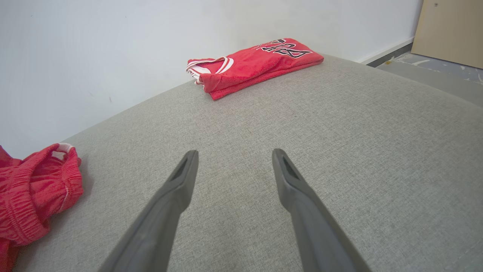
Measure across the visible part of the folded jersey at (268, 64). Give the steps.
Physical size ≈ 20.9 cm
Edges: (196, 81), (318, 53)
Size in the image = √((318 − 196)² + (81 − 53)²) = 125 px
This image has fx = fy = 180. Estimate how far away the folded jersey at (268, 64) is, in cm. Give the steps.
Depth = focal length × physical size ÷ size in the image = 180 × 20.9 ÷ 125 = 30.1 cm
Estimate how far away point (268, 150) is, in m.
0.20
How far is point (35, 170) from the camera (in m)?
0.21
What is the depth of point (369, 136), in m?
0.18
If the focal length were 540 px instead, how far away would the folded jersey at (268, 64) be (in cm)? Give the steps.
Depth = focal length × physical size ÷ size in the image = 540 × 20.9 ÷ 125 = 90.3 cm
